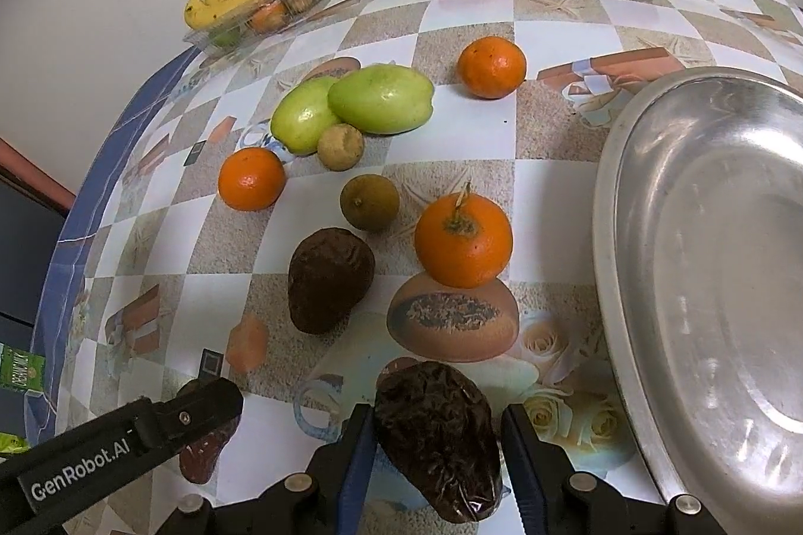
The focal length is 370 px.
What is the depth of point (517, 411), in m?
0.11
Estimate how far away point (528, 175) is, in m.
0.15
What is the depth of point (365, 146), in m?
0.18
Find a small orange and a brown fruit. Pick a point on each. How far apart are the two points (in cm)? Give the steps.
Small orange: at (491, 66), depth ~ 14.5 cm
Brown fruit: at (369, 200), depth ~ 14.5 cm
Offset across the image ~ 9.2 cm
Depth offset = 14.5 - 14.5 = 0.0 cm
Total distance = sqrt(offset across the image**2 + depth offset**2) = sqrt(9.2**2 + 0.0**2) = 9.2 cm
